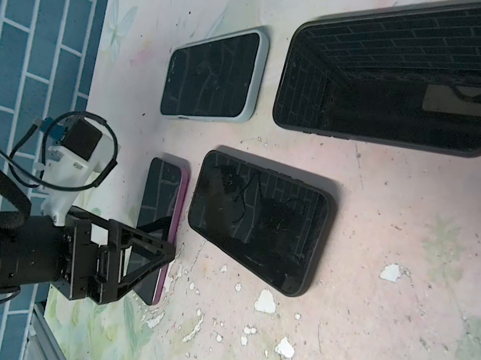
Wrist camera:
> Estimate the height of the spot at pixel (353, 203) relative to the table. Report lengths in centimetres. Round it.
0 cm
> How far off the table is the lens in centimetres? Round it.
20 cm
